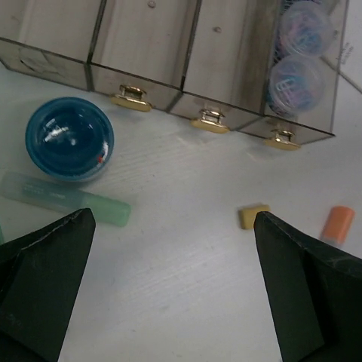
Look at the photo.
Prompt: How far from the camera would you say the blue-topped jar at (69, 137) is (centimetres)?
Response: Around 21.9 cm

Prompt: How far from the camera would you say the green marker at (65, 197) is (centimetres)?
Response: Around 27.1 cm

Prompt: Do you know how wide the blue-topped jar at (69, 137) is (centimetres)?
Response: Around 6.4 cm

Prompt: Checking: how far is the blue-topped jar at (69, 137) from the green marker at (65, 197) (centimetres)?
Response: Around 7.4 cm

